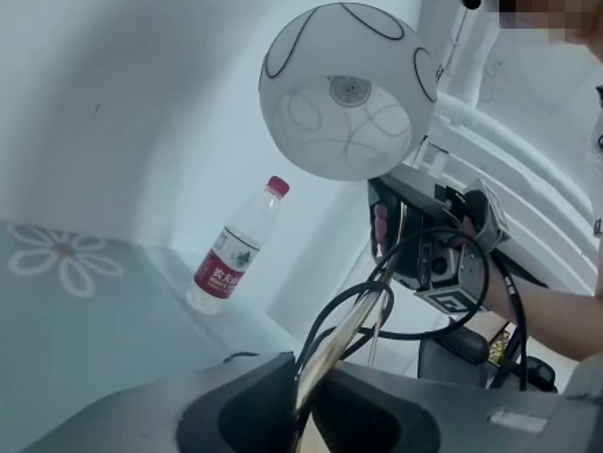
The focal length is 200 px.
Can I get the width of the red-capped bottle?
[1] 2.3 inches [2] 0.6 inches [3] 1.2 inches [4] 4.5 inches
=> 1
Sanity check: how long is the red-capped bottle really?
[1] 8.8 inches [2] 1.2 inches [3] 2.3 inches [4] 4.5 inches
=> 1
Tell me the distance between the camera and the red-capped bottle.
[1] 16.9 inches [2] 4.4 inches [3] 6.9 inches [4] 10.8 inches
=> 4
